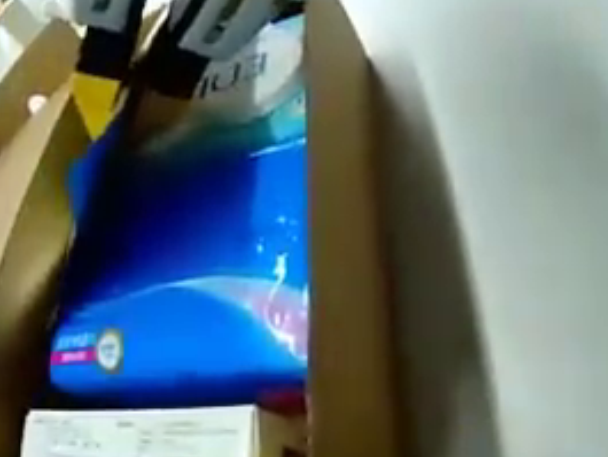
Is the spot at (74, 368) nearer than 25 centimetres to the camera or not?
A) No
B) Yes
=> B
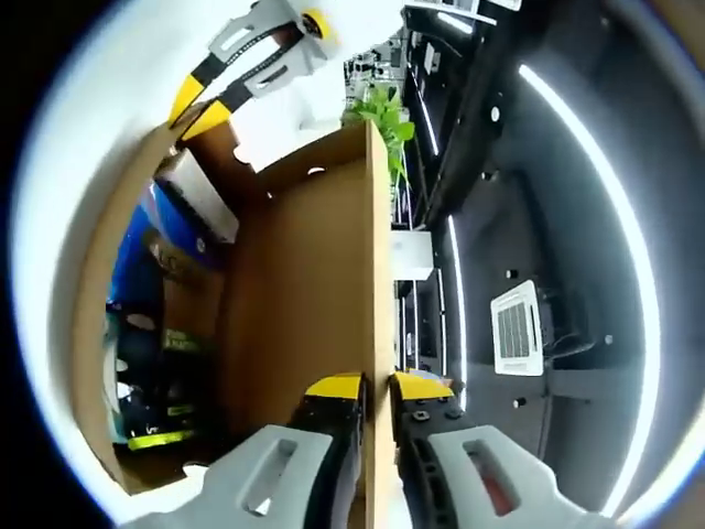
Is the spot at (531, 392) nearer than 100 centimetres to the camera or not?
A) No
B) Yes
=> A
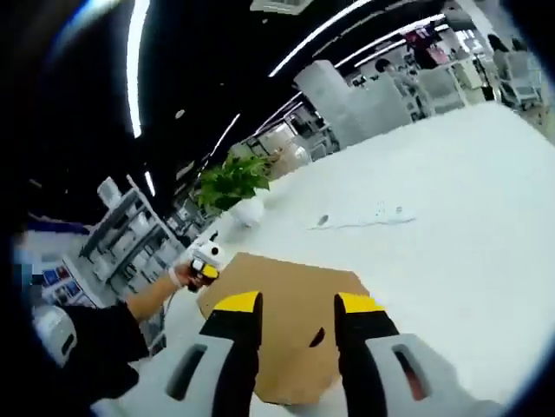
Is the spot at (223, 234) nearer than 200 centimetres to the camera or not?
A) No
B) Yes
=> B
